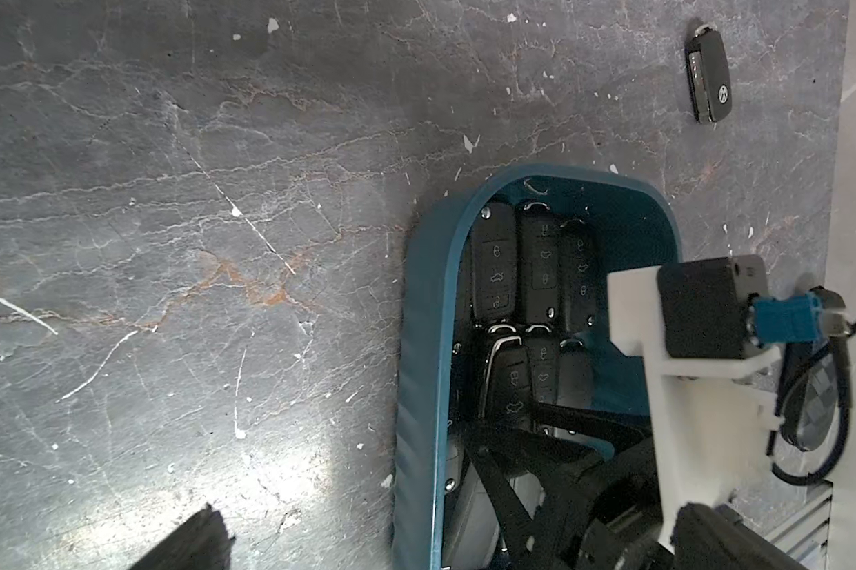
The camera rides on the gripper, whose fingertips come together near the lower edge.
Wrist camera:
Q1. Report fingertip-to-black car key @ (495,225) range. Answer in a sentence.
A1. From the fingertips, the distance to the black car key @ (495,225) comes to 177 mm.

